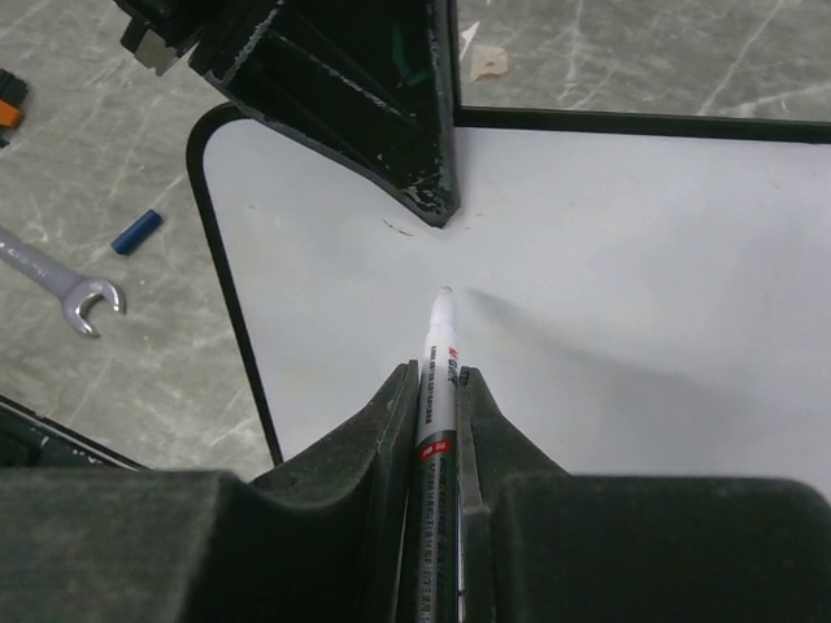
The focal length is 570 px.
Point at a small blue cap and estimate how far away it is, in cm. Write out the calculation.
Pixel: (136, 232)
Opposite edges: (116, 253), (158, 212)
Size in the image = sqrt((158 - 116)**2 + (253 - 212)**2) = 59 px
True size ~ 4.4 cm
Distance from the camera = focal length * true size / size in the image = 570 * 4.4 / 59 = 42.5 cm
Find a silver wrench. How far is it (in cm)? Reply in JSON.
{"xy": [17, 253], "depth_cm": 43.3}
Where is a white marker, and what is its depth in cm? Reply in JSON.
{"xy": [440, 348], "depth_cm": 15.3}
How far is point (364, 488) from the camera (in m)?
0.073
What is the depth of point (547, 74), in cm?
46.0
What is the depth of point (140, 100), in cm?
47.1
